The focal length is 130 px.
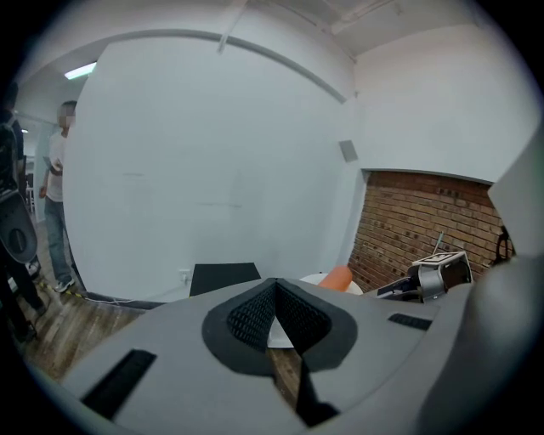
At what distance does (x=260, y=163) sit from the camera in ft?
2.67

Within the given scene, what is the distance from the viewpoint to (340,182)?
1.19m

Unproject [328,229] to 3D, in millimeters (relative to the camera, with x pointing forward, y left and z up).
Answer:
(1264, -571, -139)

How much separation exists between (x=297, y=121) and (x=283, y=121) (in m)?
0.12

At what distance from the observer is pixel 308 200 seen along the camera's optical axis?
105.8cm

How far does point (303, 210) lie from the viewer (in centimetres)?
105.6

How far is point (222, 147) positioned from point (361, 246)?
1.53 metres

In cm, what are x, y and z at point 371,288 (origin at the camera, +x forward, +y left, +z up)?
(101.3, -100.1, -73.4)

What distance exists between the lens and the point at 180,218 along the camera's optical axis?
2.216 ft

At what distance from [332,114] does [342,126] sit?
163 millimetres

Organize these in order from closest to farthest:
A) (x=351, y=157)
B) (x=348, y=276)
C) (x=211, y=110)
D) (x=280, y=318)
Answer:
(x=280, y=318)
(x=348, y=276)
(x=211, y=110)
(x=351, y=157)

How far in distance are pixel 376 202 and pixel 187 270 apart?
1730 mm

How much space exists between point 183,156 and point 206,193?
0.26 metres

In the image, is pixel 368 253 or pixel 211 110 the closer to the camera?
pixel 211 110

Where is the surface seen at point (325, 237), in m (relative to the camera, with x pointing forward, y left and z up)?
(1.275, -0.549, -0.221)

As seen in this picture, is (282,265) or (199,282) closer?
(199,282)

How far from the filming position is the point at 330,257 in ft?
4.18

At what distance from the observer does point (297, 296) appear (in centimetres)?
8.1

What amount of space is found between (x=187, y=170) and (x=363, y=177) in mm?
1504

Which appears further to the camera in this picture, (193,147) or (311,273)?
(311,273)

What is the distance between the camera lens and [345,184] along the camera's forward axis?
1.16 metres

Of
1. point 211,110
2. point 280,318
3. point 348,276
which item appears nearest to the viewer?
point 280,318

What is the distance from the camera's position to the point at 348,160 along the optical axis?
3.760ft
